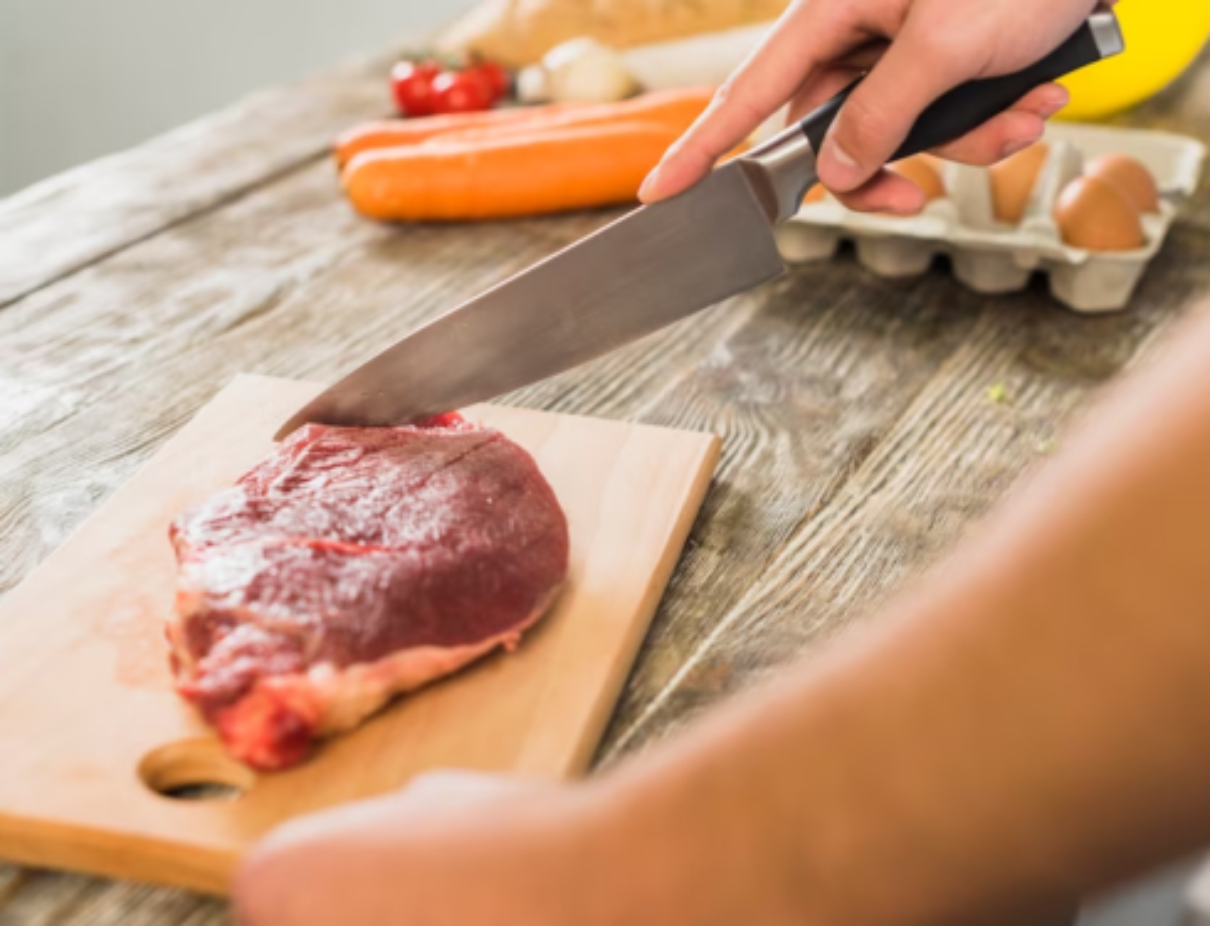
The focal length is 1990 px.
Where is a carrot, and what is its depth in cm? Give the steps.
Location: (529, 119)
Edges: (337, 144), (712, 95)
Apparent span = √((712 - 337)² + (144 - 95)²) = 378 px
True span ≈ 19.9 cm
Distance from the camera = focal length × true span / apparent span = 1990 × 19.9 / 378 = 104.8 cm
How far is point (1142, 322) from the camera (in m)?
0.89
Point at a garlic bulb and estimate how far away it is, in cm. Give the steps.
Location: (576, 75)
Edges: (517, 80), (628, 72)
Apparent span = √((628 - 517)² + (80 - 72)²) = 111 px
True span ≈ 6.3 cm
Distance from the camera = focal length × true span / apparent span = 1990 × 6.3 / 111 = 112.9 cm
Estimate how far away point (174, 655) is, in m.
0.66
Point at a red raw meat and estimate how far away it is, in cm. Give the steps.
Location: (356, 579)
Edges: (179, 672), (544, 480)
Apparent span = √((544 - 179)² + (672 - 480)²) = 412 px
True span ≈ 13.8 cm
Distance from the camera = focal length × true span / apparent span = 1990 × 13.8 / 412 = 66.7 cm
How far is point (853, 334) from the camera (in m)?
0.89
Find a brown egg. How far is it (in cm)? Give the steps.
Location: (1097, 216)
Edges: (1060, 196), (1142, 243)
Apparent span = √((1142 - 1060)² + (243 - 196)²) = 95 px
True span ≈ 4.1 cm
Distance from the camera = focal length × true span / apparent span = 1990 × 4.1 / 95 = 85.9 cm
